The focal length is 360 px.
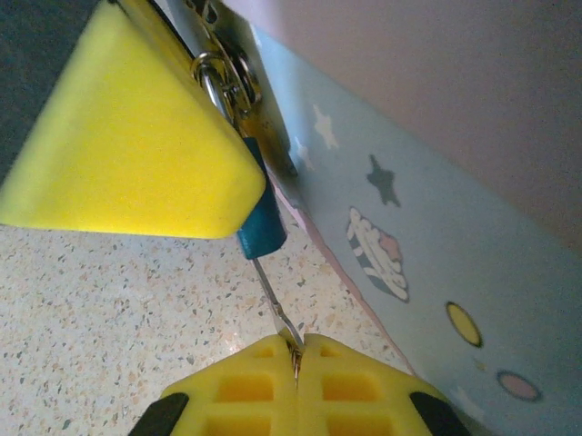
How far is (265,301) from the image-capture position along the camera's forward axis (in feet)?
0.490

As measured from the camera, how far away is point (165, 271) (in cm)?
18.0

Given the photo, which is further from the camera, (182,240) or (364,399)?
(182,240)

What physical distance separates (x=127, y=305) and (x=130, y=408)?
0.049m

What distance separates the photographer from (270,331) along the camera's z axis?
14.3 cm

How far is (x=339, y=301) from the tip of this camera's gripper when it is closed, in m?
0.046

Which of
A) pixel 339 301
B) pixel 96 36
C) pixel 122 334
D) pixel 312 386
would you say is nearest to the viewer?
pixel 96 36

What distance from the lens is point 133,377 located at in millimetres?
161

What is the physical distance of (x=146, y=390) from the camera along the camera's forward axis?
15.5 centimetres

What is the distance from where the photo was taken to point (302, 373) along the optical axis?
7.0cm

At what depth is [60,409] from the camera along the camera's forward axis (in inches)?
6.71

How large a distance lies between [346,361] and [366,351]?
2.10 inches

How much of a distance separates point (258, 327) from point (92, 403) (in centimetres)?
9.2

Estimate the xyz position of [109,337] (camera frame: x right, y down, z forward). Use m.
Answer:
(-0.092, 0.058, 0.177)

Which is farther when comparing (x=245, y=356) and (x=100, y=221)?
(x=245, y=356)

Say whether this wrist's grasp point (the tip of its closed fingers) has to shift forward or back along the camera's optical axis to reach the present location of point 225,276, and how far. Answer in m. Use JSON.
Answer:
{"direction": "forward", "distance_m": 0.070}

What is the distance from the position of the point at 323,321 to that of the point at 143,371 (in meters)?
0.088

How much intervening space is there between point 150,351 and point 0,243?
18.5cm

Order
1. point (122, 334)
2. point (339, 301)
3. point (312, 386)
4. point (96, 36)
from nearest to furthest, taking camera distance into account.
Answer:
point (96, 36)
point (312, 386)
point (339, 301)
point (122, 334)

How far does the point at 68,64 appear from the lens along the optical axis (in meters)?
0.046

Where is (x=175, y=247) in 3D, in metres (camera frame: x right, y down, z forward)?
(-0.060, 0.013, 0.184)

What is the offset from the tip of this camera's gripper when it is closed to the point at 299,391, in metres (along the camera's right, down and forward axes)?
(0.000, -0.004, -0.029)

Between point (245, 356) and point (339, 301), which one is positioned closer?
point (245, 356)

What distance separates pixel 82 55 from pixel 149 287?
0.151m

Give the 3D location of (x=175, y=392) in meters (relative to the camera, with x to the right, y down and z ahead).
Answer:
(-0.021, 0.031, 0.065)

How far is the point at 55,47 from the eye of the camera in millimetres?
45

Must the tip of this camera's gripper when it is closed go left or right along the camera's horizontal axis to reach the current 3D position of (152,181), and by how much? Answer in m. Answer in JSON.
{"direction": "left", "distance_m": 0.024}
